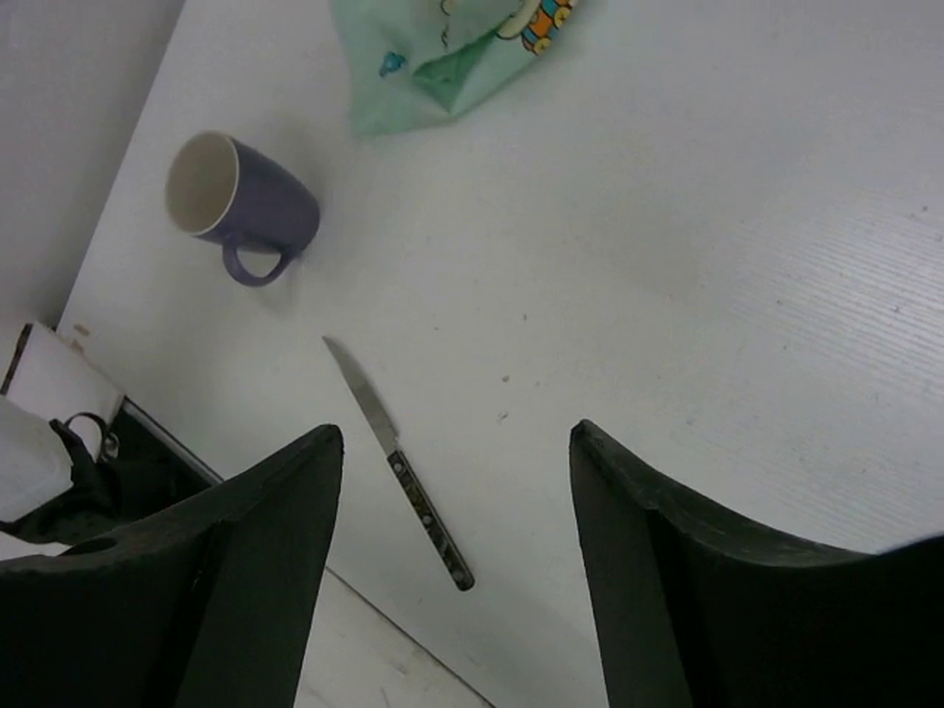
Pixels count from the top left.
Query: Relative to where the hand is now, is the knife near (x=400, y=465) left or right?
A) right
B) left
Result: B) left
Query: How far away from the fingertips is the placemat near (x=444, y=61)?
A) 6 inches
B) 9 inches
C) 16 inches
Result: C) 16 inches
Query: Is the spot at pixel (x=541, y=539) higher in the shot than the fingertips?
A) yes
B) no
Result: B) no
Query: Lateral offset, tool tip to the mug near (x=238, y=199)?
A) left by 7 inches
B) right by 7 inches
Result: A) left by 7 inches
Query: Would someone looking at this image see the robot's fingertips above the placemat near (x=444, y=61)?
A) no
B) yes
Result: A) no
